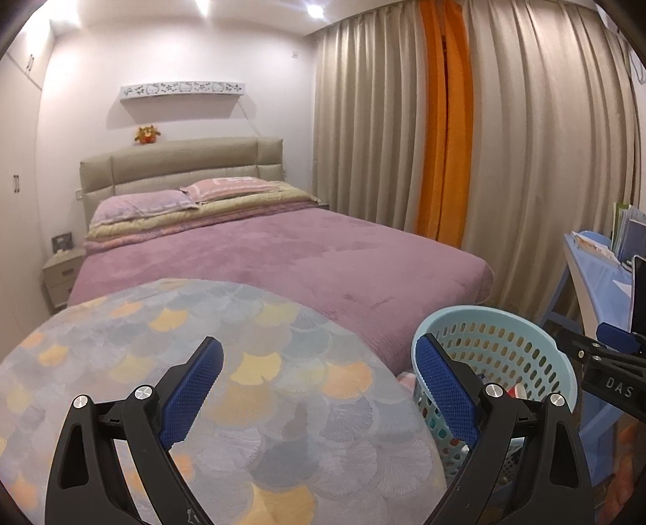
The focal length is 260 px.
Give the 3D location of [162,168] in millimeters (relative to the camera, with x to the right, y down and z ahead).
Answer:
(-1302, -770, 1681)

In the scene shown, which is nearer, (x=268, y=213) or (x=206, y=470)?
(x=206, y=470)

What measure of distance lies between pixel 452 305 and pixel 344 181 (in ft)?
6.40

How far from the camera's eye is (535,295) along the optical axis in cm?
134.7

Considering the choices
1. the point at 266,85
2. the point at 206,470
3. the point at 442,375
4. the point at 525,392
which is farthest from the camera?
the point at 266,85

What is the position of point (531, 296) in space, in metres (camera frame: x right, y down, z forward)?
(1.500, 0.232, 1.369)

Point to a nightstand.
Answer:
(63, 275)

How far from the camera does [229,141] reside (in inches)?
80.26

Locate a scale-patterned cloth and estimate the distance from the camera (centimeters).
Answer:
[254, 385], 22.3 centimeters

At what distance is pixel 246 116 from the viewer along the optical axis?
7.200 feet

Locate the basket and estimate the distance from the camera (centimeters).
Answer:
[495, 327], 36.8 centimeters

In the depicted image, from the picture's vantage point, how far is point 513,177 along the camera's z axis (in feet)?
4.31

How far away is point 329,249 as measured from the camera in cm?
113.0

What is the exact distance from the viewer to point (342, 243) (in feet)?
3.97

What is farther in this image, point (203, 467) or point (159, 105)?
point (159, 105)

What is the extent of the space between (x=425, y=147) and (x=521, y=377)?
73.74 inches

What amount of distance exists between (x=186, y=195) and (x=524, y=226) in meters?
2.36

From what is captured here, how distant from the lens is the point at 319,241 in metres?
1.23

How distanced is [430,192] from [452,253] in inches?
33.25

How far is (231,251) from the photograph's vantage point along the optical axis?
108.3 centimetres
